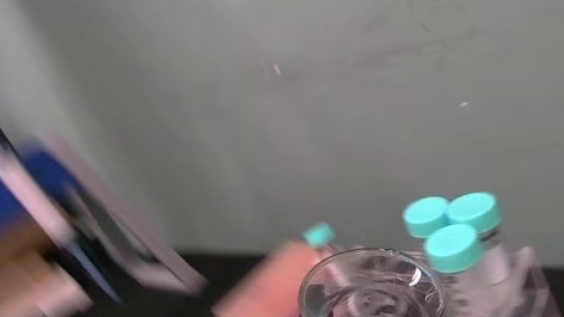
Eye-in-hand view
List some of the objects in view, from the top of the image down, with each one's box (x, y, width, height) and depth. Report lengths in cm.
- bottle with teal cap: [447, 193, 63, 92]; 30.6 cm
- blue object: [403, 196, 45, 42]; 33.0 cm
- bottle with teal cap: [302, 222, 41, 38]; 37.3 cm
- blue object: [424, 224, 59, 49]; 28.3 cm

